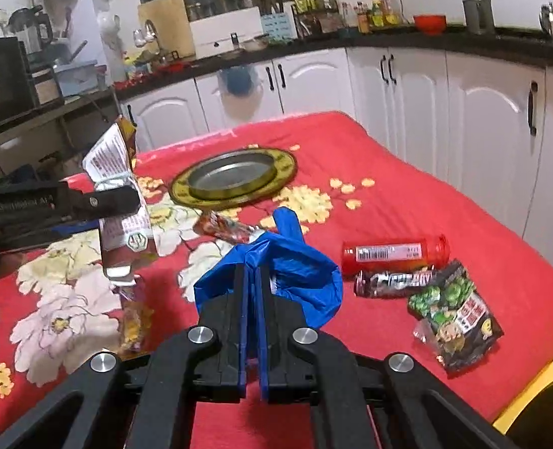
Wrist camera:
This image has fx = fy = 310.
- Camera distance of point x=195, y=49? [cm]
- 180.9 cm
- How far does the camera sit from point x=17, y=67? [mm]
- 582 mm
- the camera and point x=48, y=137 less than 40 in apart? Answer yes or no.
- No
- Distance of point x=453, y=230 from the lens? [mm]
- 272 mm
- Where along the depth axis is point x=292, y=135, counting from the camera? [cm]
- 55.9 cm
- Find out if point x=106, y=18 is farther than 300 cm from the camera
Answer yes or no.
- No
